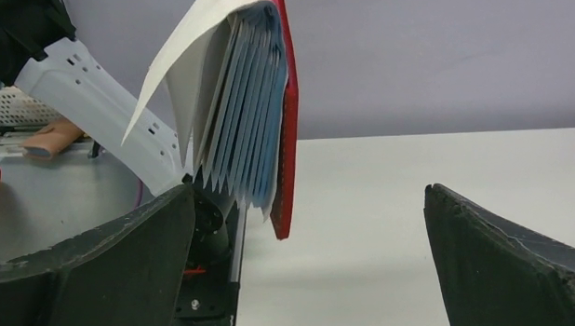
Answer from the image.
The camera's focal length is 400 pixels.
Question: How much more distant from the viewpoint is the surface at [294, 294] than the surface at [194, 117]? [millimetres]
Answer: about 390 mm

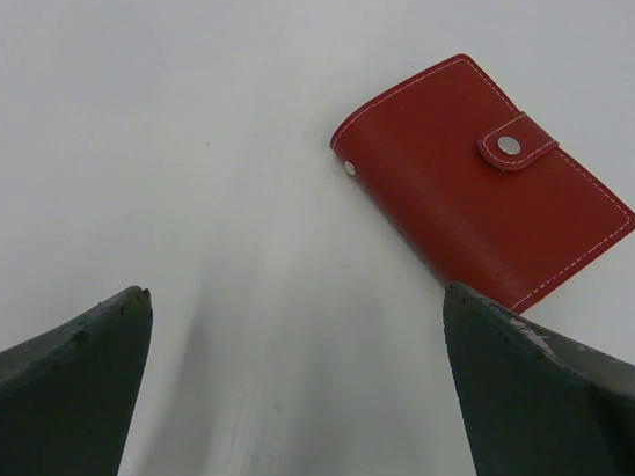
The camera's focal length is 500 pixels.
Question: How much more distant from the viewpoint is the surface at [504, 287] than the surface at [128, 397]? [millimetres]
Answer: about 57 mm

